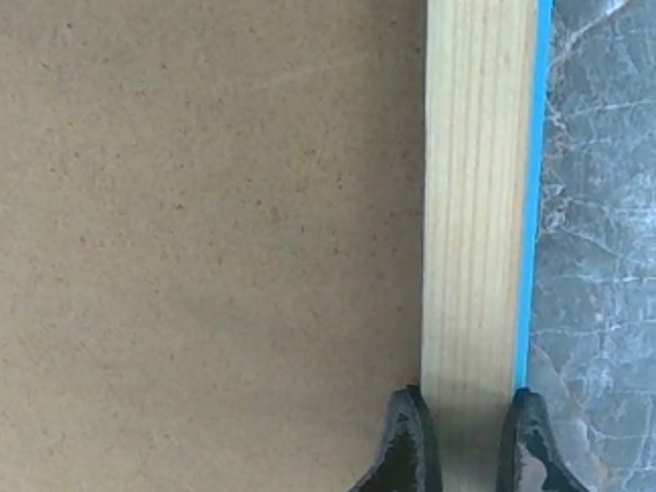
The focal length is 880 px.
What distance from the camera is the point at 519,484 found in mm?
97

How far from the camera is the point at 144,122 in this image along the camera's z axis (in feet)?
0.523

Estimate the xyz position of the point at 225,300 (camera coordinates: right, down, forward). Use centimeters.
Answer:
(-1.8, 1.0, 16.8)

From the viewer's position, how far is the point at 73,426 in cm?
18.8

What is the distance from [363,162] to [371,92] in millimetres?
12

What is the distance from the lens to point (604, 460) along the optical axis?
204 mm

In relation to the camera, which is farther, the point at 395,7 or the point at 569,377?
the point at 569,377

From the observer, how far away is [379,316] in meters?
0.160

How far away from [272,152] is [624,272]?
3.28 inches

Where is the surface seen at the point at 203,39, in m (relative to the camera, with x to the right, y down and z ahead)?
(-0.019, -0.034, 0.151)

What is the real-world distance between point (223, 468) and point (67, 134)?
7.1cm

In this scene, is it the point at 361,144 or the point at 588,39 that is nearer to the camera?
the point at 361,144

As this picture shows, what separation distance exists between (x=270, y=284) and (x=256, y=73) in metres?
0.038

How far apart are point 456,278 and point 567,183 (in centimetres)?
6.6

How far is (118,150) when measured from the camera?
0.533 ft

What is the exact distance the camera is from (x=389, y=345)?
161mm

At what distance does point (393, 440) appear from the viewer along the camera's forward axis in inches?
4.55

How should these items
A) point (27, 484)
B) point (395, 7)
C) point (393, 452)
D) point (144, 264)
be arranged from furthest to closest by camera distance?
point (27, 484) > point (144, 264) > point (395, 7) > point (393, 452)

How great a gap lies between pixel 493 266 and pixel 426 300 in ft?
0.038

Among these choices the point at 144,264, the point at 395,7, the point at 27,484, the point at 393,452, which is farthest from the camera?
the point at 27,484

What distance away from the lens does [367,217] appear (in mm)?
154

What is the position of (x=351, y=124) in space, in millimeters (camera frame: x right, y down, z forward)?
(4, -20, 150)
